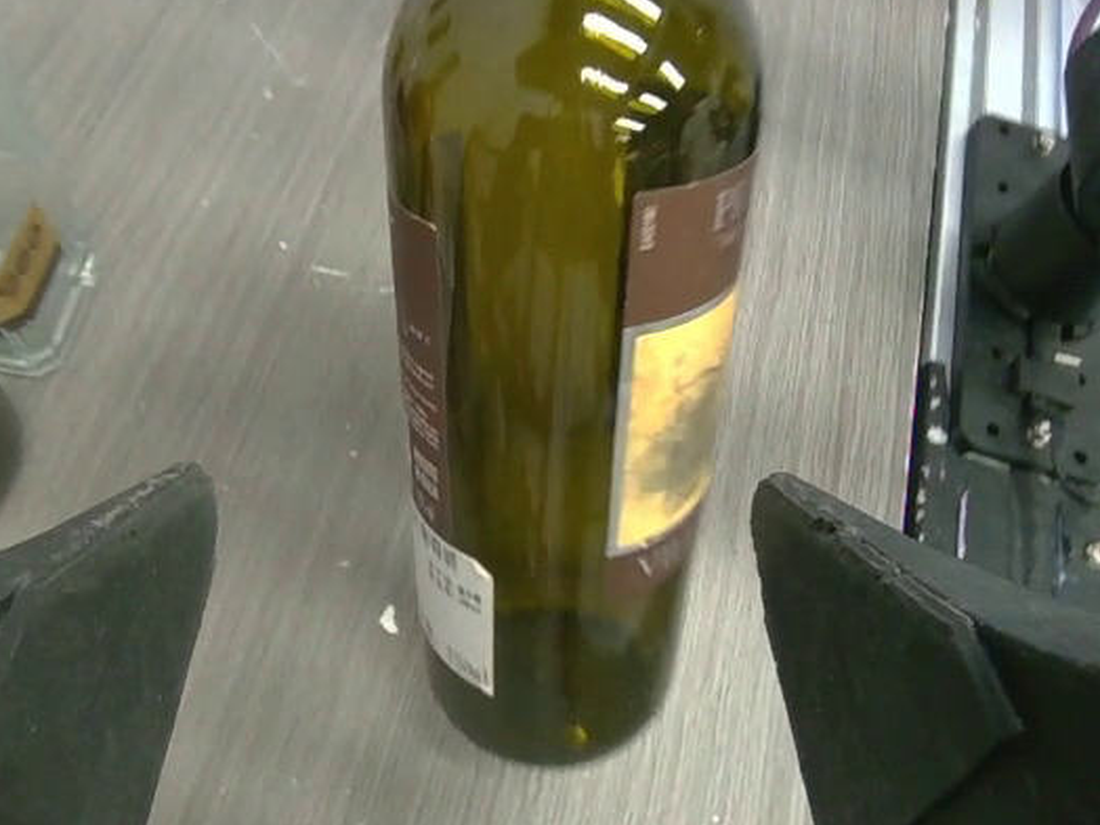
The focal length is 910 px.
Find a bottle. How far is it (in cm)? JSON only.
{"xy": [574, 76], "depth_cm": 14.9}
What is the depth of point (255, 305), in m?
0.39
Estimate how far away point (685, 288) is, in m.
0.17
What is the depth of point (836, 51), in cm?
49.9
